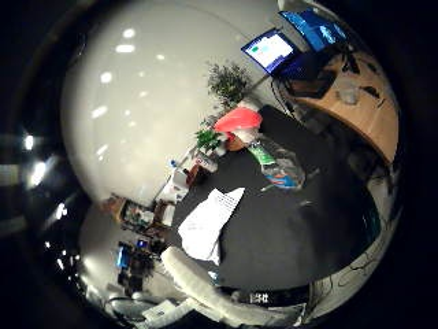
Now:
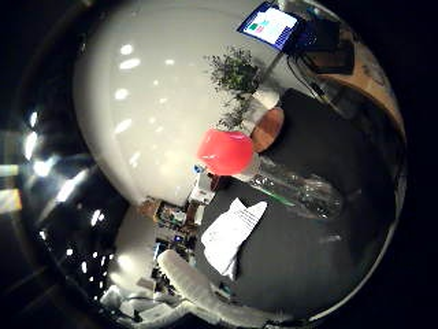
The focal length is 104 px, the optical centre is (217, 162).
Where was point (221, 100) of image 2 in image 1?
[209, 103]
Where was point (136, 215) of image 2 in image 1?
[98, 214]
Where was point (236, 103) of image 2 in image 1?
[221, 108]
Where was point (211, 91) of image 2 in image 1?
[204, 93]
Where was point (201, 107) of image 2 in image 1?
[189, 106]
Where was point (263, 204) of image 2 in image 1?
[241, 190]
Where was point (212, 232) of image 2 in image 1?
[191, 221]
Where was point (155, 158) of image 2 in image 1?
[128, 149]
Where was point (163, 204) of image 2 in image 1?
[127, 204]
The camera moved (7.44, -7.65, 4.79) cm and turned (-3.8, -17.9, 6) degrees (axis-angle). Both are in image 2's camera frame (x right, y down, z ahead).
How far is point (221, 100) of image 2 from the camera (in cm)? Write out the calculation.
Match in image 1: (209, 103)
Lens distortion: too large to triangulate
Estimated depth ≈ 62.4 cm
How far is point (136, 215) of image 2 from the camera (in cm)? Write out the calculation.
Match in image 1: (98, 214)
Lens distortion: too large to triangulate
Estimated depth ≈ 457.5 cm
